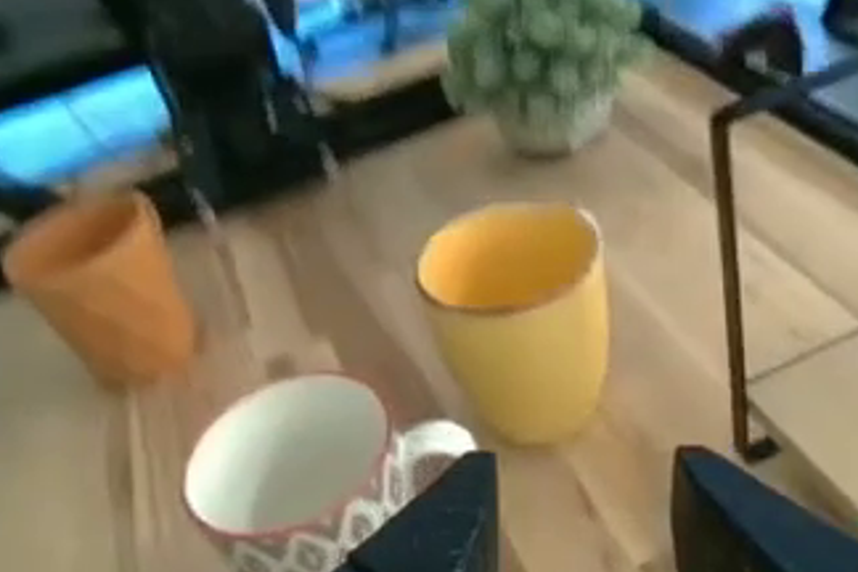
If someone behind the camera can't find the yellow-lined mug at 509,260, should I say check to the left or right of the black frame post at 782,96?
left

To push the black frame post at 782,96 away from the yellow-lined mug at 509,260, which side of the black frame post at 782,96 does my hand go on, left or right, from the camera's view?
left

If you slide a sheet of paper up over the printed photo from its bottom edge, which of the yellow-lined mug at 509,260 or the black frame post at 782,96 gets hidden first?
the yellow-lined mug

